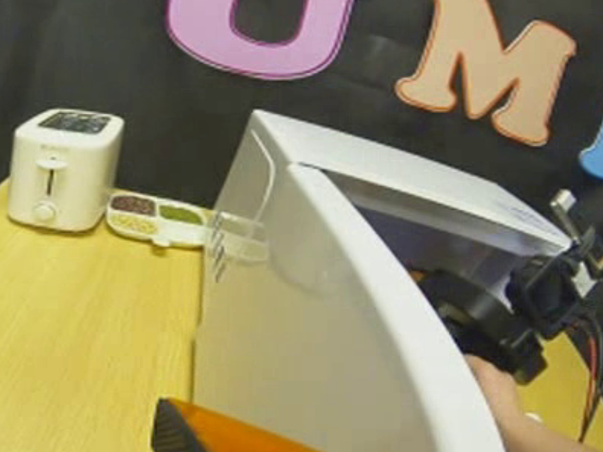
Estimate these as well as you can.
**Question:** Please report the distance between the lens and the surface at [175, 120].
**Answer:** 74.7 cm

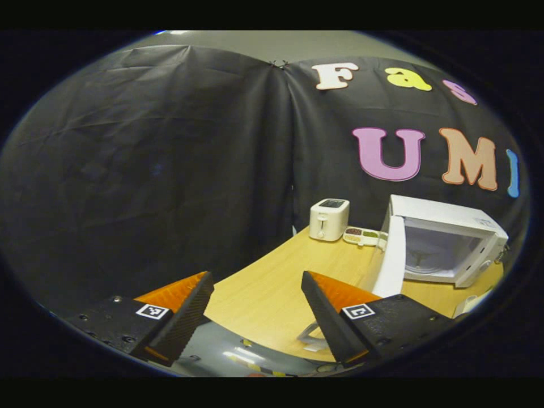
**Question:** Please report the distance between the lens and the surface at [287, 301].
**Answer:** 37.6 cm

